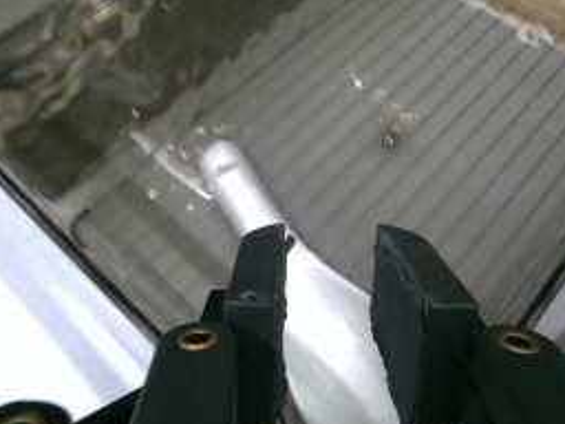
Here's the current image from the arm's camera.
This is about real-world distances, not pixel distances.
[request] Give me the direct distance from the point at (67, 292) to the point at (268, 45).
[reply] ~15.0 centimetres.
[request] Find the depth of the point at (111, 213).
[reply] ~20.4 centimetres.
[request] Compute the depth of the point at (155, 263) in camera coordinates.
[reply] ~19.3 centimetres.
[request] Find the distance between the point at (102, 73) and the camera.
[reply] ~18.3 centimetres.
[request] please estimate depth for the point at (268, 45)
[reply] ~24.3 centimetres.
[request] what is distance of the point at (67, 292) to the camera
[reply] ~18.9 centimetres.
